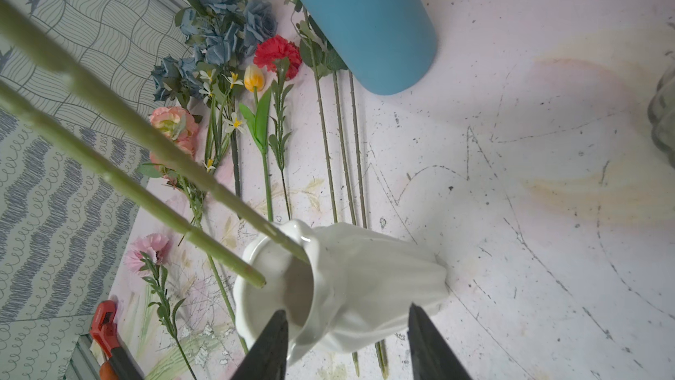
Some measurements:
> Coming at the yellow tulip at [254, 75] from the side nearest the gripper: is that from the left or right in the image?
Right
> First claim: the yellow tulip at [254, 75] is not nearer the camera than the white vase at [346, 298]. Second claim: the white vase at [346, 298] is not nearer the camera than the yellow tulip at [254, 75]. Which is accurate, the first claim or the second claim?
The first claim
